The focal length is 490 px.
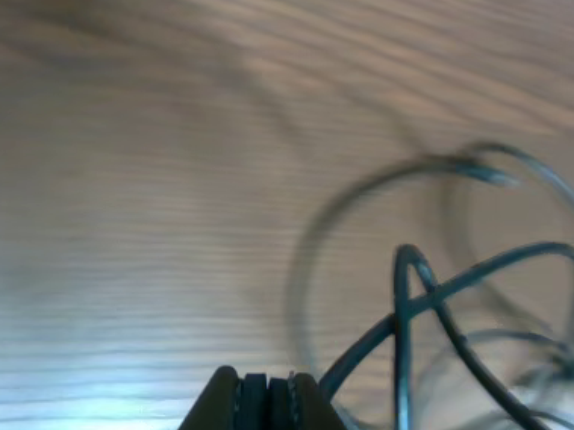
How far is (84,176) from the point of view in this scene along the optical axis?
9.29 inches

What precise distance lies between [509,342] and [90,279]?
30.0 cm

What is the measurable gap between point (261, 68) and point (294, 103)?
2.8 centimetres

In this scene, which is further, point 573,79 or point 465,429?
point 573,79

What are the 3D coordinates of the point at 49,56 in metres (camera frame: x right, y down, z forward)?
(-0.113, -0.075, 0.230)

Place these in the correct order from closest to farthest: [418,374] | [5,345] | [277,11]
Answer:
[5,345]
[277,11]
[418,374]

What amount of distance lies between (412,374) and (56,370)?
0.719 feet

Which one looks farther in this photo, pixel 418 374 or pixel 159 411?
pixel 418 374

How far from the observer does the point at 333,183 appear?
301 mm

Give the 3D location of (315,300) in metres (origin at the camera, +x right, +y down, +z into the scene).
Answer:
(0.017, 0.051, 0.294)

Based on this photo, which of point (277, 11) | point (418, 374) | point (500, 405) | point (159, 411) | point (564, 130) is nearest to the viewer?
point (159, 411)

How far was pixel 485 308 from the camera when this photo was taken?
1.175 feet

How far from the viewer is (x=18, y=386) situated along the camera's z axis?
0.722 feet

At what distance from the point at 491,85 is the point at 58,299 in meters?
0.322

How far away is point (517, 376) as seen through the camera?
37.3 cm

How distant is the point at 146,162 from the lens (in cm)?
25.0

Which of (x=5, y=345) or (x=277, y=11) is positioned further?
(x=277, y=11)

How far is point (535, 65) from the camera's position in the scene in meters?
0.388

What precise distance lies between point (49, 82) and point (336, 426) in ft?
0.721

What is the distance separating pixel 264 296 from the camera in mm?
278

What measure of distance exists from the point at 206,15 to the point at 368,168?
132 mm

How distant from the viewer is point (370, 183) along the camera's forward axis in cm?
31.4

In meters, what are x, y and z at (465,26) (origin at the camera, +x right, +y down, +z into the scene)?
(0.126, -0.133, 0.355)
